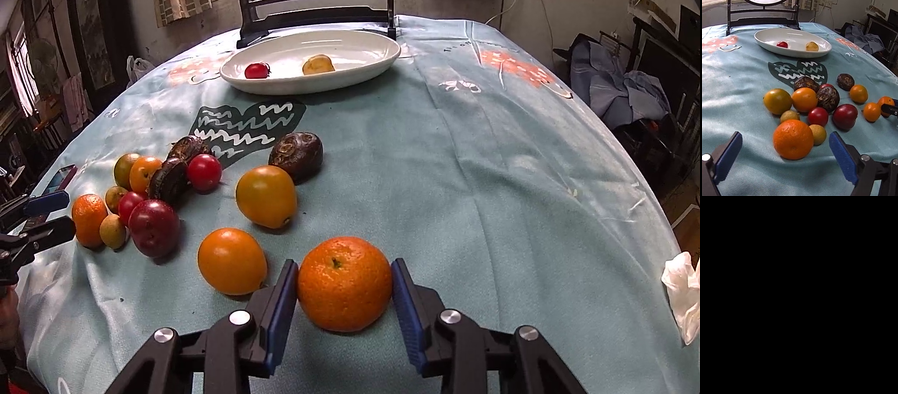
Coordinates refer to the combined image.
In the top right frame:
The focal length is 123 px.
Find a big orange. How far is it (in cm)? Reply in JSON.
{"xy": [793, 139], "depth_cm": 11.8}
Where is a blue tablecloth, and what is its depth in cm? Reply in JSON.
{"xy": [709, 83], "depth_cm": 21.3}
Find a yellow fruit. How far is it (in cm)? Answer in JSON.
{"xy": [811, 46], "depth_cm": 32.5}
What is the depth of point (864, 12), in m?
1.094
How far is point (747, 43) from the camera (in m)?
0.370
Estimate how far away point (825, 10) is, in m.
1.103
